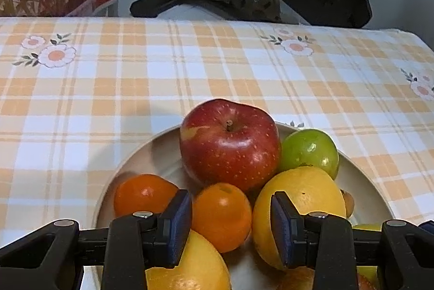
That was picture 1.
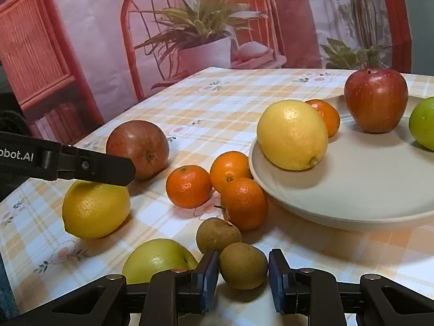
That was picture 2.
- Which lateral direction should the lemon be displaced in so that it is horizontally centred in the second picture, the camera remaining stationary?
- left
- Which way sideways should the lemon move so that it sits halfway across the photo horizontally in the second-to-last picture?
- left
